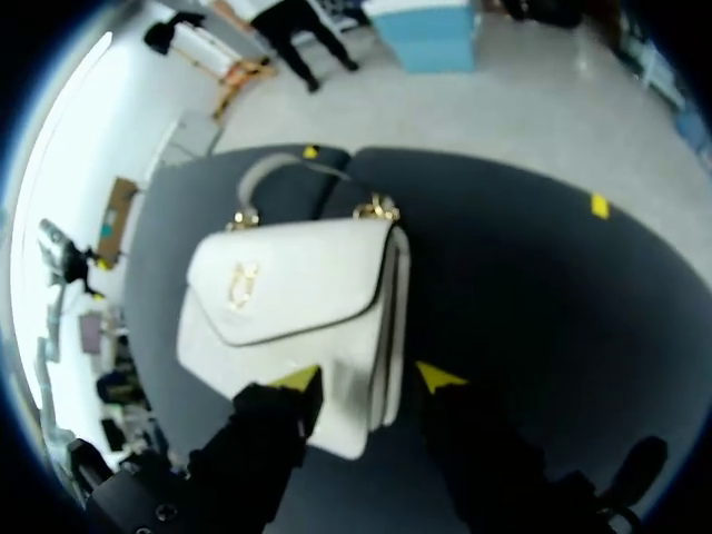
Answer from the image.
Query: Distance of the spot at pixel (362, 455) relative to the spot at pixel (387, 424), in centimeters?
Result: 4.0 centimeters
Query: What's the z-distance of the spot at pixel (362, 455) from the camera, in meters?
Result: Approximately 0.147 meters.
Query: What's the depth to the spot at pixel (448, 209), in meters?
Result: I'd say 0.154 meters.
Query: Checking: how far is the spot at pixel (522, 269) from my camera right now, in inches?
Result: Estimated at 5.0 inches.
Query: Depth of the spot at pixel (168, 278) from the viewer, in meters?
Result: 0.339 meters from the camera.
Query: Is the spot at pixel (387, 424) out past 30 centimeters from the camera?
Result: no
